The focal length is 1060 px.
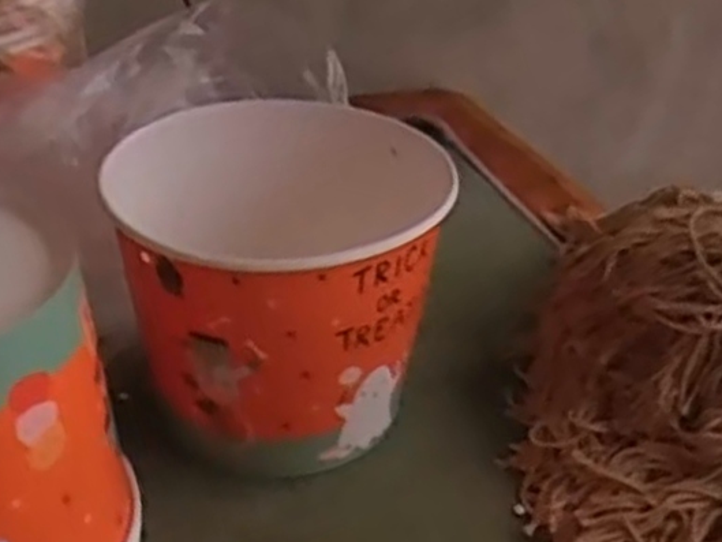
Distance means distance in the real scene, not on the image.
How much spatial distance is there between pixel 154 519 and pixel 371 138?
223 millimetres

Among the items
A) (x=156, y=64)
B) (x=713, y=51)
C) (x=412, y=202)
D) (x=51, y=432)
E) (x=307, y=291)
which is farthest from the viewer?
(x=713, y=51)

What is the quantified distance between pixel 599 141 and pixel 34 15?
63.9cm

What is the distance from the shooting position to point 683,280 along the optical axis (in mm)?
527

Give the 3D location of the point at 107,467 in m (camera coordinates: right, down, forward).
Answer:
(-0.105, 0.081, 0.440)

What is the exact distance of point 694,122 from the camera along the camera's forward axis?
3.674 feet

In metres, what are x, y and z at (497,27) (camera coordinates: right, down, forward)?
(0.125, -0.223, 0.973)

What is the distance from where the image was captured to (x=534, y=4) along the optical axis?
0.977m

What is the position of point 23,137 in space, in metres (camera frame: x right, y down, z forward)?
(-0.154, -0.061, 0.486)

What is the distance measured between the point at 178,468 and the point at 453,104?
19.82 inches

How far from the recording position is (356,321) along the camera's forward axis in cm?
48.0

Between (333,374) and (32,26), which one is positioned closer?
(333,374)

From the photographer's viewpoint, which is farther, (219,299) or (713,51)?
(713,51)

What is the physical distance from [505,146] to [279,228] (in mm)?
333

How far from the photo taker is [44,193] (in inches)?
19.66

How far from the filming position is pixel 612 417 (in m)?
0.523

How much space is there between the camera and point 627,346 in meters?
0.537

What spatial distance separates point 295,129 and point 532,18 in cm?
49.1

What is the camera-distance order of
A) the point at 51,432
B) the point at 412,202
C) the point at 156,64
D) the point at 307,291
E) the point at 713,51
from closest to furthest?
1. the point at 51,432
2. the point at 307,291
3. the point at 156,64
4. the point at 412,202
5. the point at 713,51

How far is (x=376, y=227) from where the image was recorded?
581mm

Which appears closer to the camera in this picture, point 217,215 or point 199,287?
point 199,287

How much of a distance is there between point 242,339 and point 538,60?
24.73 inches

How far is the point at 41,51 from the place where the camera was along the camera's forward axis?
24.96 inches
